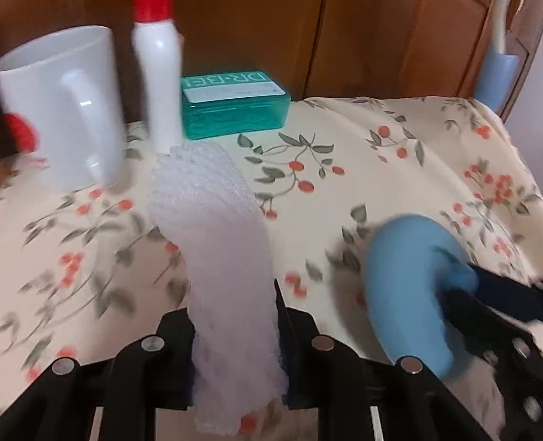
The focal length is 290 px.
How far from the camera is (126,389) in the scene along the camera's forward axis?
5.6 centimetres

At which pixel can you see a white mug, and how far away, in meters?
[65, 101], 0.120 meters

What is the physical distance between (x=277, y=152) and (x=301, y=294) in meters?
0.118

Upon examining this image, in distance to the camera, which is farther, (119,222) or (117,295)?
(119,222)

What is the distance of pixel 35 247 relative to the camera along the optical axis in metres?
0.134

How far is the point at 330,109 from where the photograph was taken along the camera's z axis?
11.15 inches

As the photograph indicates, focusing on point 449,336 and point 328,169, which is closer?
point 449,336

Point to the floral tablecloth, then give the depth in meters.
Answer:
(403,168), 0.241 meters

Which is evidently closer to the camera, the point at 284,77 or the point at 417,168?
the point at 417,168

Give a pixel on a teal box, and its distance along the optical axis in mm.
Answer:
(234, 106), 212 mm

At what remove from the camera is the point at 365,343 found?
0.453 ft

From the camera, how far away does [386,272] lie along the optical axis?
0.382 ft

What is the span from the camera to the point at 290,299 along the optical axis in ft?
0.484

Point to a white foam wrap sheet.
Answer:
(222,249)

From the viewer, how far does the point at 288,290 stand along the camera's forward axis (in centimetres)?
15.1

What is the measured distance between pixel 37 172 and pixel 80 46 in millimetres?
92

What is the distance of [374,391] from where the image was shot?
0.069 meters

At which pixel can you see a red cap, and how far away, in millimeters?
[153,0], 125 millimeters

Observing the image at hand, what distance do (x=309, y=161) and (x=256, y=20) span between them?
0.445 feet

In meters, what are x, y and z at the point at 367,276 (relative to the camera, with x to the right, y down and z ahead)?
(0.042, 0.024, 0.121)

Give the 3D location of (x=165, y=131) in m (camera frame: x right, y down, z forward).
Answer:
(-0.071, -0.060, 0.182)

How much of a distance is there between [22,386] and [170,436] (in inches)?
3.08
